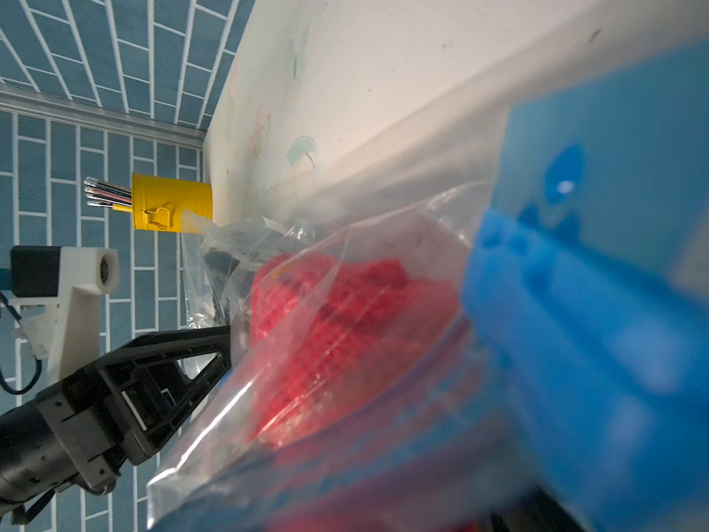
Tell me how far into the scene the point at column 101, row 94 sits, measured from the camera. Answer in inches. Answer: It's roughly 21.8 in from the lens.
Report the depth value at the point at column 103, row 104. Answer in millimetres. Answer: Close to 584 mm.
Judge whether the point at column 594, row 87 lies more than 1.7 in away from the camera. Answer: yep
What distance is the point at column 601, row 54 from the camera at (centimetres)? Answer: That's 6.6 cm.
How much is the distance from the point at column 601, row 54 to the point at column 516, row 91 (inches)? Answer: Around 0.8 in, point to point.
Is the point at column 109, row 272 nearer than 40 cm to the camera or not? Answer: yep
